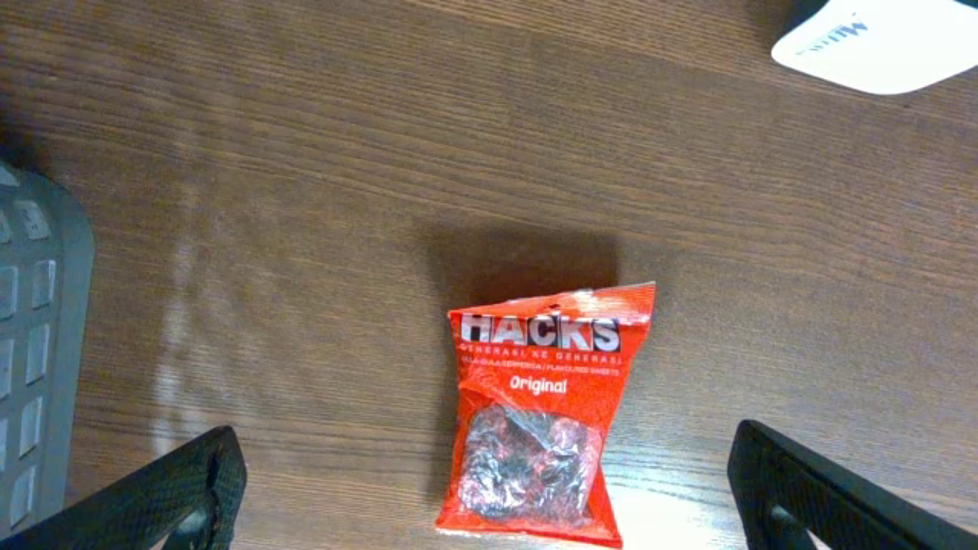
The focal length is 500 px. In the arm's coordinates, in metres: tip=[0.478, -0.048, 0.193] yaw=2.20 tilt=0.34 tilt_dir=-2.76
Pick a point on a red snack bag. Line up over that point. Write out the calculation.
Red snack bag: at (547, 346)
Going straight down, the gripper lands at: (460, 290)
Offset right in the image ≈ 0.047 m
Offset up in the image ≈ -0.027 m
Image right, in the arm's axes = (cos(yaw), sin(yaw)) = (cos(2.20), sin(2.20)) = (-0.589, 0.808)
Image up, in the arm's axes = (-sin(yaw), cos(yaw)) = (-0.808, -0.589)
Move = offset right × image right + offset up × image up = 0.047 × (-0.589, 0.808) + (-0.027) × (-0.808, -0.589) = (-0.006, 0.054) m
Target = tip + move = (0.478, -0.048) + (-0.006, 0.054) = (0.472, 0.006) m
Length of the move = √((-0.006)² + 0.054²) = 0.054 m
Lined up before the move (within 0.02 m)? 0.054 ≥ 0.02, so no
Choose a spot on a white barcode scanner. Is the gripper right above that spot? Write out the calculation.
White barcode scanner: at (884, 46)
Going straight down, the gripper lands at: (460, 290)
Offset right in the image ≈ 0.212 m
Offset up in the image ≈ 0.130 m
Image right, in the arm's axes = (cos(yaw), sin(yaw)) = (cos(2.20), sin(2.20)) = (-0.589, 0.808)
Image up, in the arm's axes = (-sin(yaw), cos(yaw)) = (-0.808, -0.589)
Move = offset right × image right + offset up × image up = 0.212 × (-0.589, 0.808) + 0.130 × (-0.808, -0.589) = (-0.230, 0.095) m
Target = tip + move = (0.478, -0.048) + (-0.230, 0.095) = (0.248, 0.047) m
Length of the move = √((-0.230)² + 0.095²) = 0.249 m
Lined up (within 0.02 m)? 0.249 ≥ 0.02, so no
